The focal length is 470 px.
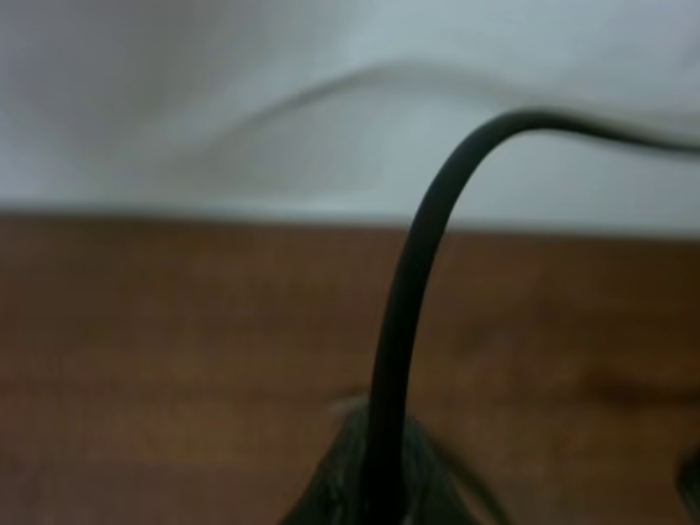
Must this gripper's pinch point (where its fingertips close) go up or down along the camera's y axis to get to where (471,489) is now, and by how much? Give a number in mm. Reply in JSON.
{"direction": "down", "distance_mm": 99}

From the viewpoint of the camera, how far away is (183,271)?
0.33 metres

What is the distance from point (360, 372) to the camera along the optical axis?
0.30m

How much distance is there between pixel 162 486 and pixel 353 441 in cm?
25.7

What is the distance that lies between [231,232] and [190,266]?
0.04 metres

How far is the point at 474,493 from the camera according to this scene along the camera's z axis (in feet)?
0.89

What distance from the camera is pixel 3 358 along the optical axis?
32.0 cm

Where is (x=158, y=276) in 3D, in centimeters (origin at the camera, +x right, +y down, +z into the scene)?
(-12.9, 0.9, 33.3)

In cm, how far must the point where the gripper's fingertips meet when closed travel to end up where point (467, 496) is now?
21.4

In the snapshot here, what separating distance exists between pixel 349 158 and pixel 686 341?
0.25 metres

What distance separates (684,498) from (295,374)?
0.24 metres

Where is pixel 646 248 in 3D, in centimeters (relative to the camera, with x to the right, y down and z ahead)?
(21.0, -1.0, 31.7)

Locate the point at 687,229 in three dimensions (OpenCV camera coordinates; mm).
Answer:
(235, -23, 309)

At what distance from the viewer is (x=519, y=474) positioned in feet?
0.90

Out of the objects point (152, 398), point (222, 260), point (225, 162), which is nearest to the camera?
point (225, 162)

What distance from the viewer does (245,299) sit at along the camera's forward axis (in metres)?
0.32

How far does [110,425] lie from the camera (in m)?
0.30

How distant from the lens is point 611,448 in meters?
0.28

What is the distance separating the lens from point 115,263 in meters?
0.34

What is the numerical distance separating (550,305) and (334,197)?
0.526 feet

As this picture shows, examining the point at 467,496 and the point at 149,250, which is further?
the point at 149,250

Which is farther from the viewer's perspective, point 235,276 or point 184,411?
point 235,276

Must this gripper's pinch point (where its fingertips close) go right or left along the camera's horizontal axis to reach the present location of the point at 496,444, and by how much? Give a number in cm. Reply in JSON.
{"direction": "right", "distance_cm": 8.2}

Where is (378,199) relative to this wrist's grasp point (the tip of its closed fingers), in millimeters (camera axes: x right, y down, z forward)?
(11, -75, 209)

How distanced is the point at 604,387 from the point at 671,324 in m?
0.07

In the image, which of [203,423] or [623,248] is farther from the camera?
[623,248]

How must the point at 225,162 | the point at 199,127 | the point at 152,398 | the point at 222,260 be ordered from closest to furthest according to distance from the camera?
1. the point at 199,127
2. the point at 225,162
3. the point at 152,398
4. the point at 222,260
